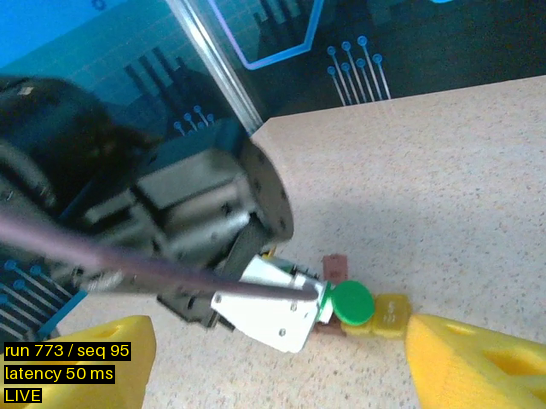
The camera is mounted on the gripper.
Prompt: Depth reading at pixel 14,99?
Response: 15.2 centimeters

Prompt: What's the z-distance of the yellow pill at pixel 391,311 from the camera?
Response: 29.6 centimeters

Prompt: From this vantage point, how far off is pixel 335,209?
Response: 48.6 centimeters

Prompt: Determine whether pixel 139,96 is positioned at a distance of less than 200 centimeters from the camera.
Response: yes

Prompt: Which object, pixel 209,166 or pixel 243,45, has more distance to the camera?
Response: pixel 243,45

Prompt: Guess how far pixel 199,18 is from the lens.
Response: 82.3 centimeters

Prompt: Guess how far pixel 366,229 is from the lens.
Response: 42.6 centimeters

